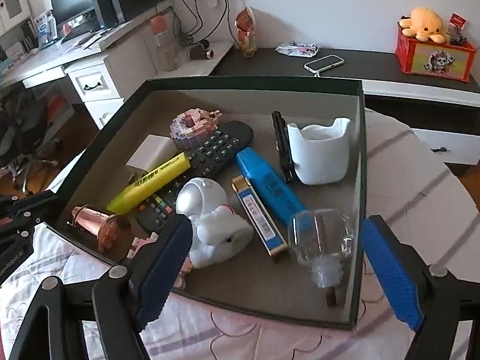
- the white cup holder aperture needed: 5.1 centimetres
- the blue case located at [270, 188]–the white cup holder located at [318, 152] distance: 5.1 centimetres
